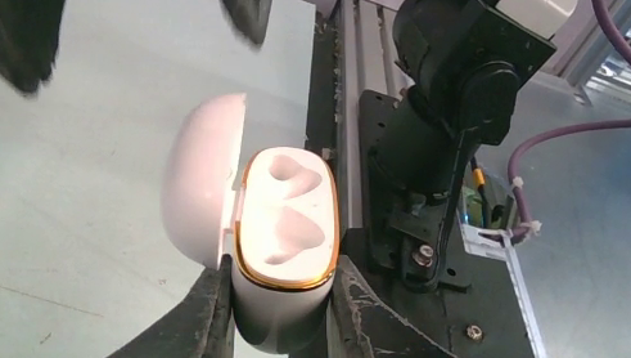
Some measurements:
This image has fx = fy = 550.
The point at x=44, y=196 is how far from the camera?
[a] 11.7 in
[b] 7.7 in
a
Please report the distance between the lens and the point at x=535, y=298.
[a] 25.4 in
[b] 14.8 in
b
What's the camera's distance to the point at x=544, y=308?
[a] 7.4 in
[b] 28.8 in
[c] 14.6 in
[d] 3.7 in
c
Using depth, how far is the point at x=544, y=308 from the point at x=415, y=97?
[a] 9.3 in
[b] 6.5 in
b
